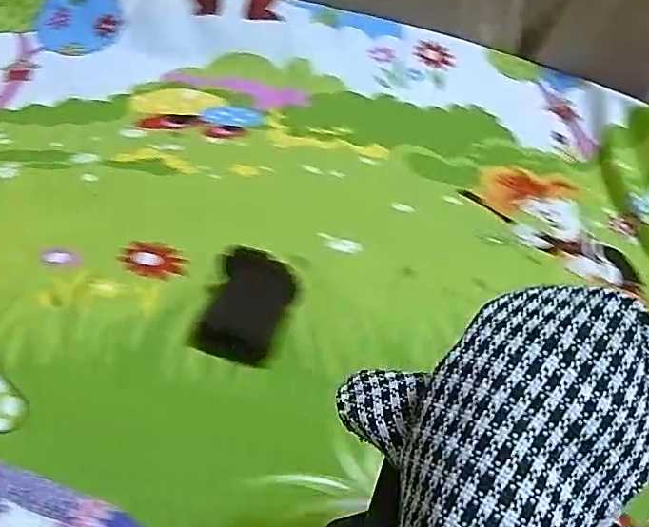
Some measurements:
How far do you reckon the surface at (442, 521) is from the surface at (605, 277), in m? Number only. 0.407
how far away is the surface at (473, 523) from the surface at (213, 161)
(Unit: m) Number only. 0.397
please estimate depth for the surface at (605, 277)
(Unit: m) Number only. 0.432
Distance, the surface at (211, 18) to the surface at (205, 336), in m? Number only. 0.401
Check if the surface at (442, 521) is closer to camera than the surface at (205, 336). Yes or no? Yes
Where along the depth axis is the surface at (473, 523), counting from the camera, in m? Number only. 0.080
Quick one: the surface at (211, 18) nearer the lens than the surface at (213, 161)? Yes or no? No
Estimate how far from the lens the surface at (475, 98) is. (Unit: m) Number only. 0.623
